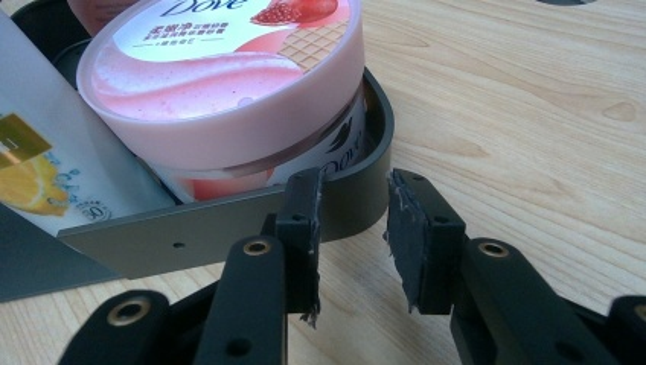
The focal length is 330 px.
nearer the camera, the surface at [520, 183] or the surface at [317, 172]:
the surface at [317, 172]
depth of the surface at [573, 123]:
6.1in
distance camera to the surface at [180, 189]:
4.5in
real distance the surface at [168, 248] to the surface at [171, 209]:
0.9in
